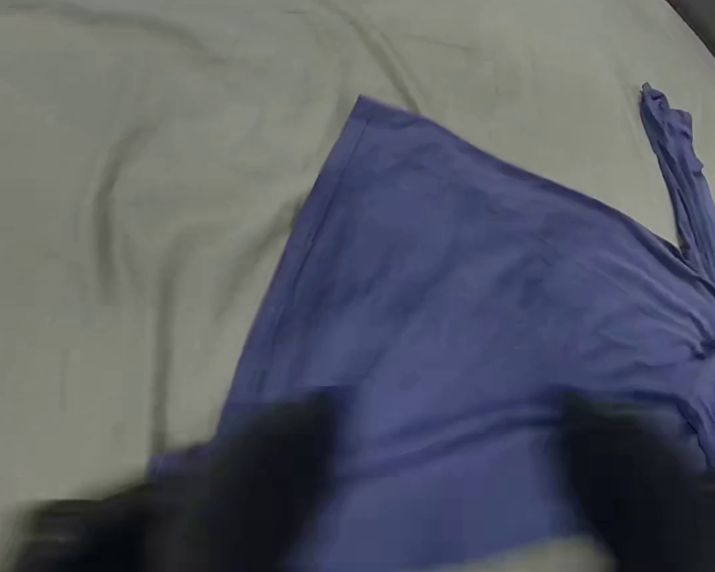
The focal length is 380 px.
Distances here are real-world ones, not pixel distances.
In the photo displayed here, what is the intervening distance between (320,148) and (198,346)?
0.550 feet

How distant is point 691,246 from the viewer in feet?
1.022

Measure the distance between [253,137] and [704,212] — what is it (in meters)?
0.524

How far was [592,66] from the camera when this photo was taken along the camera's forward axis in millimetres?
407

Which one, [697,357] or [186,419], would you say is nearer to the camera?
[186,419]

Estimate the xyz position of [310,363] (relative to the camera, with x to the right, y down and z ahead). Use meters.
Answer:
(-0.028, 0.046, 0.224)

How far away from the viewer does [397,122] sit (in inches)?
11.65

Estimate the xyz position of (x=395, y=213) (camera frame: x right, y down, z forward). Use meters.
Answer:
(0.026, -0.052, 0.268)

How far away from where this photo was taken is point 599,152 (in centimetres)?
33.8

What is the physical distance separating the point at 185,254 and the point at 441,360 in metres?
0.177

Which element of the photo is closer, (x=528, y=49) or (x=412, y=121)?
(x=412, y=121)

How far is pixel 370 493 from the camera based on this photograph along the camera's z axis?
0.667 ft

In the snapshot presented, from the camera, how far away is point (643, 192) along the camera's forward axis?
0.332m

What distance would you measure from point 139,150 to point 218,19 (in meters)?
0.174

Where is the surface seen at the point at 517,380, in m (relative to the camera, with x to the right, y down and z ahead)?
(0.105, 0.067, 0.238)

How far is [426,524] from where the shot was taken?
0.200 meters

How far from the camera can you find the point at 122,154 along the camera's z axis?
24.9cm

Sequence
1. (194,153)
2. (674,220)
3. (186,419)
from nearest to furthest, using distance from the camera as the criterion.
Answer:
(186,419) < (194,153) < (674,220)

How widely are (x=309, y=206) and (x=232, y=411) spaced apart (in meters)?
0.142

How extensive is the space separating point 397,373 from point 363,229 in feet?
0.326

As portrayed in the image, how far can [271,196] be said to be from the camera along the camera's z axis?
25.9cm

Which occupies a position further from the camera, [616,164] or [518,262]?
[616,164]

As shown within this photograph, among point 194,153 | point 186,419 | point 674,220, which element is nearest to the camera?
point 186,419
